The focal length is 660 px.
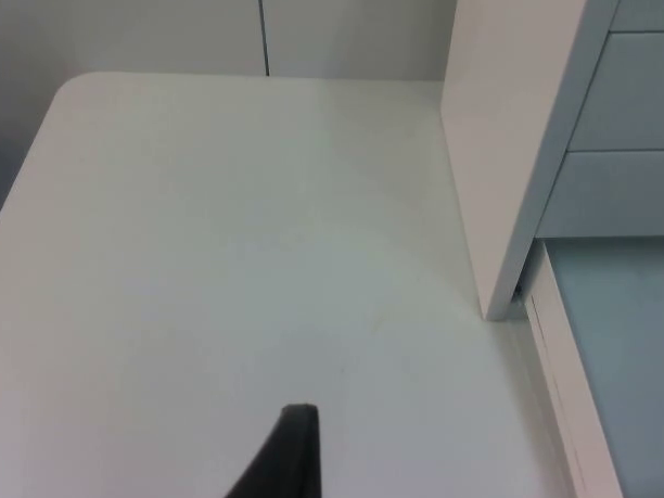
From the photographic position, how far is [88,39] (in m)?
0.672

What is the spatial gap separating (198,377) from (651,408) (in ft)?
1.048

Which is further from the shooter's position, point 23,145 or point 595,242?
point 23,145

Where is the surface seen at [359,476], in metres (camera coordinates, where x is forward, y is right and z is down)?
(0.430, 0.018, 0.148)

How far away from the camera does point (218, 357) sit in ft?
1.598

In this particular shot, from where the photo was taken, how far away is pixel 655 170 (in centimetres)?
38.9

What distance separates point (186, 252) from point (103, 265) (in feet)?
0.215

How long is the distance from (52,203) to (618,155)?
0.455m

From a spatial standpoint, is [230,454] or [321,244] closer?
[230,454]

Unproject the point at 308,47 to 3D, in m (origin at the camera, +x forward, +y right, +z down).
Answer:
(0.672, -0.023, -0.202)

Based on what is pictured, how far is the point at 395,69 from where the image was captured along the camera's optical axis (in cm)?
69.0

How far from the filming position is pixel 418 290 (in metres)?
0.528

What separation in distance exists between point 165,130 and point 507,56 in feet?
1.145

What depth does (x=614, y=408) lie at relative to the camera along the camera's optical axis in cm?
46.5

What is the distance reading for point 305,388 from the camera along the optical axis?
47.1 cm

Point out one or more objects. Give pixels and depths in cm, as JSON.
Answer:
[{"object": "cabinet", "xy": [507, 154], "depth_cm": 43.6}]

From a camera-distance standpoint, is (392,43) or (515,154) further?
(392,43)

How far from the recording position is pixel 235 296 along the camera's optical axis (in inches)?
20.57
